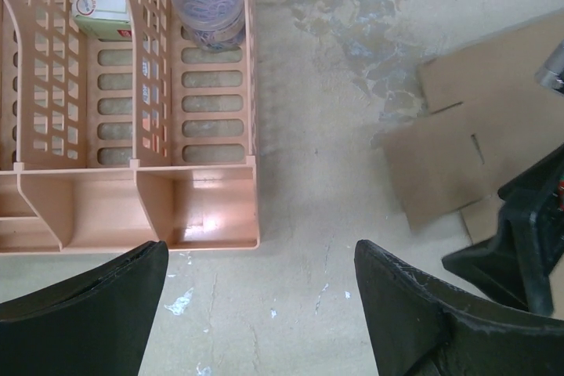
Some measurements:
the organiser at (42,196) forward offset from fingertips along the gripper's pointing direction:
3.5 in
sideways offset of the box at (99,16) from fingertips:
left 5.8 in
left or right from the jaws to the organiser:
left
the box at (99,16) depth along approach from the jaw tips:
9.0 in
